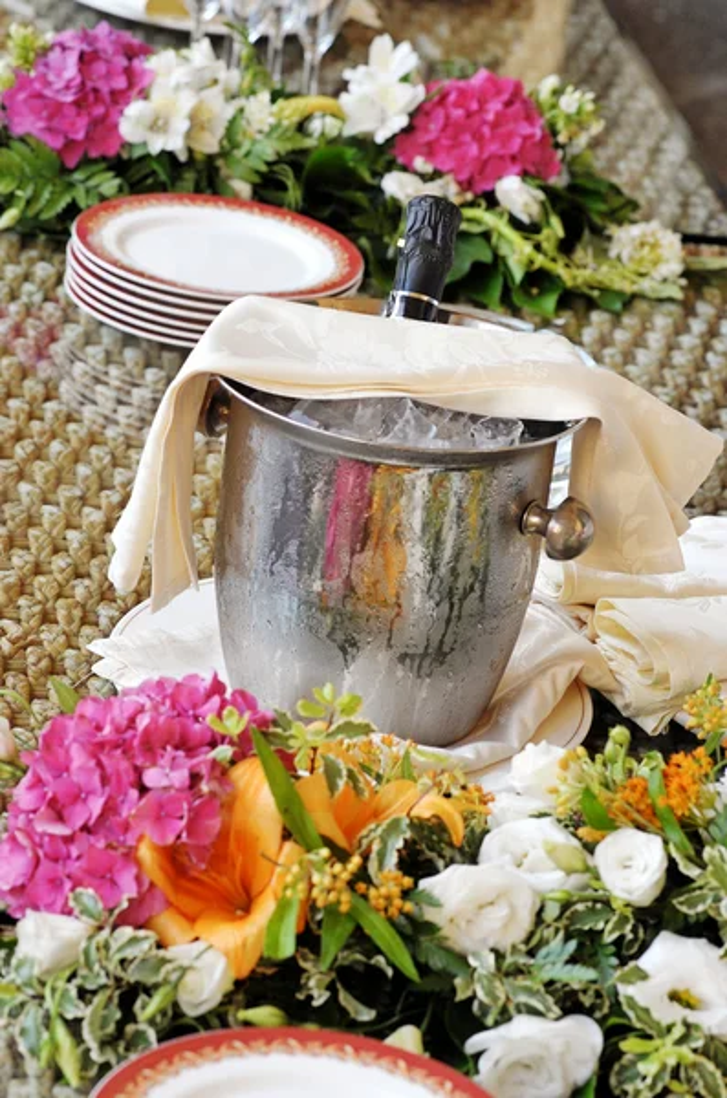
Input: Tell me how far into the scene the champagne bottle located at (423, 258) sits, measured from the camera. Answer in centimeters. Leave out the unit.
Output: 142.2
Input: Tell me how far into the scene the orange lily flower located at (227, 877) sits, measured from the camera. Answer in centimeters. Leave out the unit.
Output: 118.1
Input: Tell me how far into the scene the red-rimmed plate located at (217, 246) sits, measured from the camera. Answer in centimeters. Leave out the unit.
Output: 205.1
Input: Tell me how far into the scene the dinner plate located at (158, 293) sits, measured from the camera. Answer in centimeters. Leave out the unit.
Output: 188.9
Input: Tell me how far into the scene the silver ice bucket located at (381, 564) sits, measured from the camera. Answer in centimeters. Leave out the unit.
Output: 135.9
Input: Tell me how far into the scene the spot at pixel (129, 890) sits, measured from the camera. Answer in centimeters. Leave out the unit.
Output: 114.5
